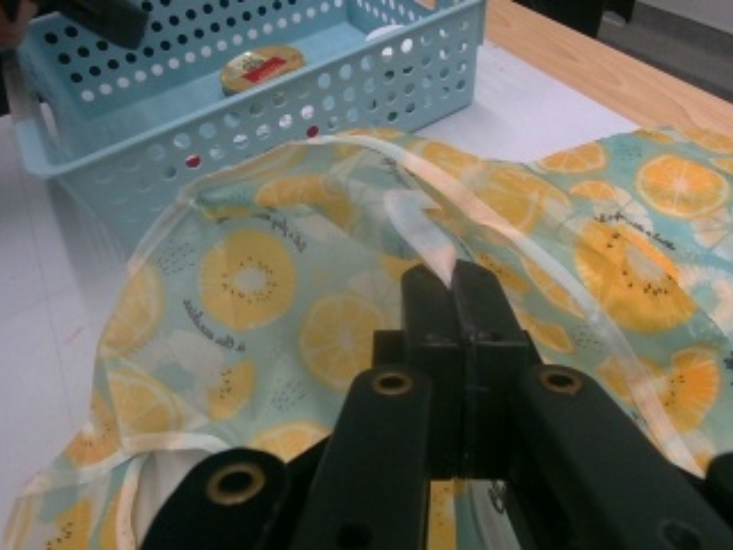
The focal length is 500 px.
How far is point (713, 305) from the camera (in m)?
0.25
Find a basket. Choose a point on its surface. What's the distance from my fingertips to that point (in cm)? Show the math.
Where the fingertips would meet: at (439, 303), depth ≈ 11.2 cm
Basket: at (159, 131), depth ≈ 26.0 cm
Ahead = object depth − fingertip depth = 26.0 − 11.2 = 14.8 cm
Right of the fingertips ≈ -13.5 cm
Down from the fingertips ≈ -8.1 cm
Distance = √(ahead² + right² + down²) = √(14.8² + (-13.5)² + (-8.1)²) = 21.6 cm
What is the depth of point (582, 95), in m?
0.39
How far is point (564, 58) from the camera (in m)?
0.45
